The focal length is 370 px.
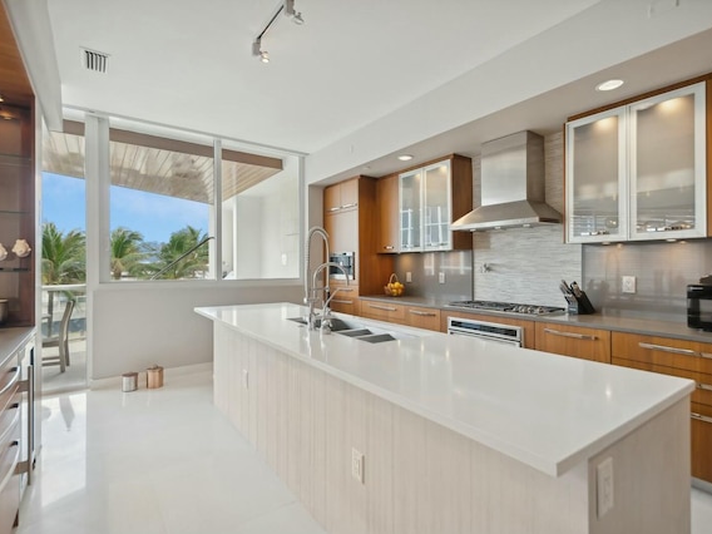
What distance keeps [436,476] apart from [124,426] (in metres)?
2.71

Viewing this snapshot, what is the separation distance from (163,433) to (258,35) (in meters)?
2.95

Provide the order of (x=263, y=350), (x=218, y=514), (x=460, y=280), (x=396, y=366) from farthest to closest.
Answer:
(x=460, y=280) → (x=263, y=350) → (x=218, y=514) → (x=396, y=366)

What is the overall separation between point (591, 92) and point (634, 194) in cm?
74

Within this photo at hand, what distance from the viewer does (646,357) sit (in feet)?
7.50

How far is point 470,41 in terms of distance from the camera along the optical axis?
2597mm

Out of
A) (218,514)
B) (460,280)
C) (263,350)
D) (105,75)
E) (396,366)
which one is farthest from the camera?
(460,280)

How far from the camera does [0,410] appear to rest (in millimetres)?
1467

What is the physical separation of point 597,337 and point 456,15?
7.30ft

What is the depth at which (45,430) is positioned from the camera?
2.76m

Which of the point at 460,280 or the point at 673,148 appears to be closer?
the point at 673,148

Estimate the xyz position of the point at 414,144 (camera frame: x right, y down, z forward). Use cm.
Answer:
(54, -115, 355)

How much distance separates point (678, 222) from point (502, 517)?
2.29 m

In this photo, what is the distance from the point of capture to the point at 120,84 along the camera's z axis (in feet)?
10.3

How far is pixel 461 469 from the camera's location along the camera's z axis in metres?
1.15

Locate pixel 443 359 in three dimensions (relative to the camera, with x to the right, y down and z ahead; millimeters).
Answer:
(340, 363, 1486)

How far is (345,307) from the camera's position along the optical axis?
4.94 meters

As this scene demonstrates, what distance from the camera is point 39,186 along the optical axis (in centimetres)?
230

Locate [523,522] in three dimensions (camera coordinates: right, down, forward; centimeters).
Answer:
(44, 67, 100)

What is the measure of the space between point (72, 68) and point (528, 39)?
3.40 metres

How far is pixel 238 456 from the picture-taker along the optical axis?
2.42 metres

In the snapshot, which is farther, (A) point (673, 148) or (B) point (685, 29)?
(A) point (673, 148)

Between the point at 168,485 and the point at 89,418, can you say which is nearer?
the point at 168,485
